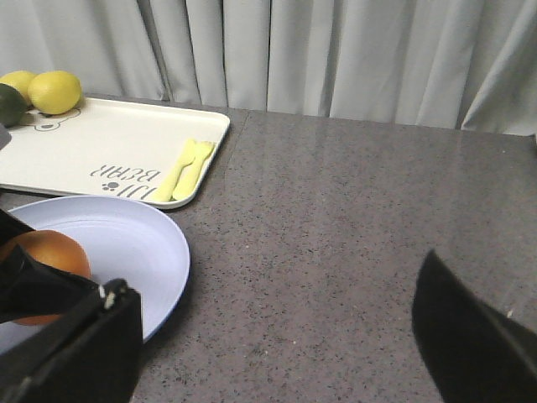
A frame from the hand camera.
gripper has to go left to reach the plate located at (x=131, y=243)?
Yes.
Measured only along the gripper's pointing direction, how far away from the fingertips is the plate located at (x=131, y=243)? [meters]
0.282
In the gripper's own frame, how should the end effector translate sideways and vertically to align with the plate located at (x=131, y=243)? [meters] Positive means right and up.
-0.144, -0.128
